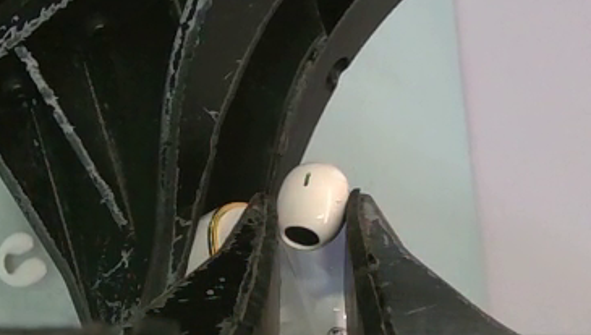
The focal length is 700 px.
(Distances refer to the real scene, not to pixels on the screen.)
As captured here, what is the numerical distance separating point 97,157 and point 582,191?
0.678 meters

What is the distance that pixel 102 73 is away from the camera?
0.489ft

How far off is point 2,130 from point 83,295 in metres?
0.041

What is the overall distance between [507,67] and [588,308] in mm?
292

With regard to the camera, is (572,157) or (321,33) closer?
(321,33)

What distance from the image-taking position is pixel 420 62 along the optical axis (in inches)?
30.60

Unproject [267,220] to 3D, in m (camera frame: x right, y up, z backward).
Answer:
(-0.005, -0.009, -0.125)

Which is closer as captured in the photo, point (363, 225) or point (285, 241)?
point (363, 225)

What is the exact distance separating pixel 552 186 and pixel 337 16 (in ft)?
2.168

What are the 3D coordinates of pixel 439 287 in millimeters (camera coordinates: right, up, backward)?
(19, -16, -95)

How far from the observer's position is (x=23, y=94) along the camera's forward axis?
0.156 meters

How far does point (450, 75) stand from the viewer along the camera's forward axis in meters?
0.836

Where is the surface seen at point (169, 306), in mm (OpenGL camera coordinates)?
(-16, -18, -90)

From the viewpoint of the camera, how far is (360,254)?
0.356 ft

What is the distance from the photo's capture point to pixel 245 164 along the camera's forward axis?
0.168 m

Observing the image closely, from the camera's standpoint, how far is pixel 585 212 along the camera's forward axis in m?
0.726

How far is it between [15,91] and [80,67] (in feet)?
0.059

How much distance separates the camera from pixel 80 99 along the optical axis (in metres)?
0.150

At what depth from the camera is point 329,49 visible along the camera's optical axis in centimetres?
16.1

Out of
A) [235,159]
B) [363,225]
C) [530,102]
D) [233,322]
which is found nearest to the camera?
[233,322]

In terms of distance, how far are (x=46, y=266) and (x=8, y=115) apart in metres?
0.238

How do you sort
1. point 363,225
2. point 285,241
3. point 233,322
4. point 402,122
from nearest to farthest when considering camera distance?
point 233,322 → point 363,225 → point 285,241 → point 402,122
